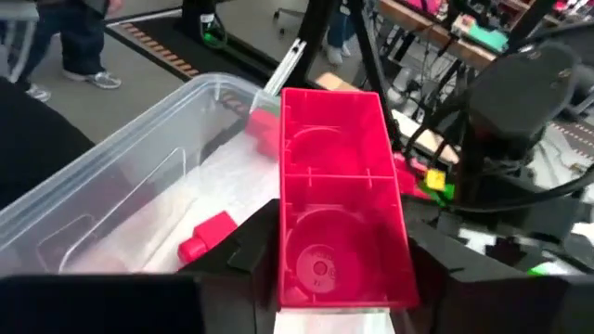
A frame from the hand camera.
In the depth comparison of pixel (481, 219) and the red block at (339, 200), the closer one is the red block at (339, 200).
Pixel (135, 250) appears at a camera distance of 29 cm.
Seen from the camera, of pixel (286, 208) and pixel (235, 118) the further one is pixel (235, 118).
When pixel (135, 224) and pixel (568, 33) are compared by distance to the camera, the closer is pixel (568, 33).
